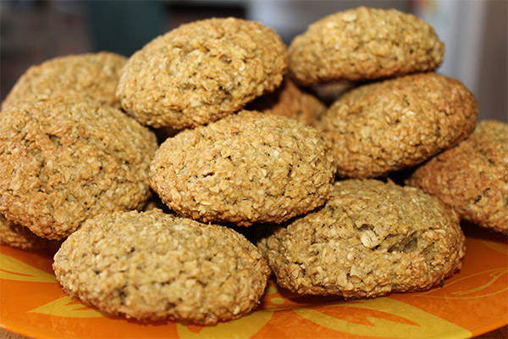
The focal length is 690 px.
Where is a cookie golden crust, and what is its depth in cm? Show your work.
Position in the image: (162, 269)
Endpoints: (55, 257), (267, 279)
Size in the image = sqrt((267 - 55)**2 + (279 - 257)**2) = 213 px
Actual size ~ 6.8 cm
Depth = focal length * actual size / size in the image = 690 * 6.8 / 213 = 22.0 cm
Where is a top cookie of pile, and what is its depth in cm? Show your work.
Position in the image: (201, 72)
Endpoints: (120, 97), (284, 45)
Size in the image = sqrt((284 - 120)**2 + (97 - 45)**2) = 172 px
Actual size ~ 6.6 cm
Depth = focal length * actual size / size in the image = 690 * 6.6 / 172 = 26.5 cm
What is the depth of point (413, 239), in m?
0.247
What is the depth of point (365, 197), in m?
0.258
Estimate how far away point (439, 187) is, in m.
0.277
